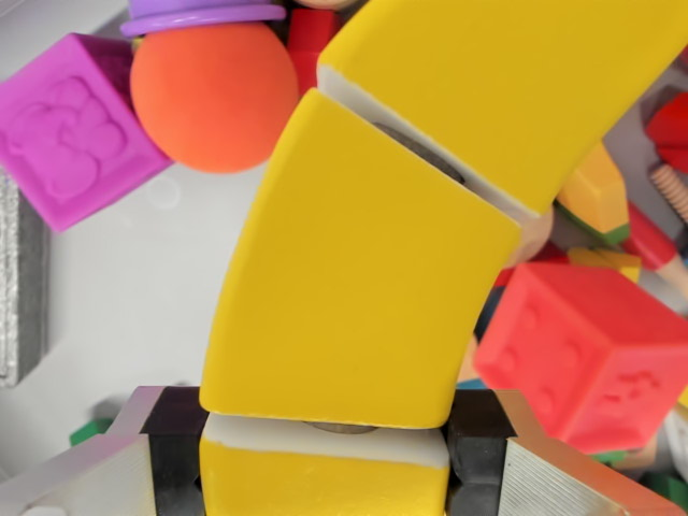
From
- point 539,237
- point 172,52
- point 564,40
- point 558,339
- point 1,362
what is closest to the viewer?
point 564,40

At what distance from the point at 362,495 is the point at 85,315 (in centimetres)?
23.3

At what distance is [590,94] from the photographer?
82 millimetres

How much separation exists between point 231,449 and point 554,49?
0.263 ft

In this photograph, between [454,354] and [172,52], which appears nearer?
[454,354]

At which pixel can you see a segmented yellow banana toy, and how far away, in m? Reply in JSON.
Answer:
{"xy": [364, 270], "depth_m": 0.085}

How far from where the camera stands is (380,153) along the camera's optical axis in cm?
8.1

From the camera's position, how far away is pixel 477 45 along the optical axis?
7.9 centimetres

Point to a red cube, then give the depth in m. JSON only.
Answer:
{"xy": [586, 350], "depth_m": 0.191}

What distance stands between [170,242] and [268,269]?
20.3 centimetres

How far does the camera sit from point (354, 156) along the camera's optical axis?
0.080 meters

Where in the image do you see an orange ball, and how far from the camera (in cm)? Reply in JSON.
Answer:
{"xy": [213, 96], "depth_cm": 18.0}

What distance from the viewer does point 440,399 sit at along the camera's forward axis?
94mm

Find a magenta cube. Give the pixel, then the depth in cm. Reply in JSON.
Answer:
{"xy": [69, 129], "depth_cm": 20.5}

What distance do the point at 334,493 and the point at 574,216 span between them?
0.589 ft

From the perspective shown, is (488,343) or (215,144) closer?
(215,144)

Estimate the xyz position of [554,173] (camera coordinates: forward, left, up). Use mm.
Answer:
(85, -31, 13)

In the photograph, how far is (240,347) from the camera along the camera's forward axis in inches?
3.43

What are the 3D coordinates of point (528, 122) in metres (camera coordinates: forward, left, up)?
(0.083, -0.027, 0.021)

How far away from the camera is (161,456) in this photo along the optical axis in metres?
0.095

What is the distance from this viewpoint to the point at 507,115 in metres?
0.082

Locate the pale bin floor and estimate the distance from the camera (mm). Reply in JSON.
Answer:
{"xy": [118, 312], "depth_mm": 282}
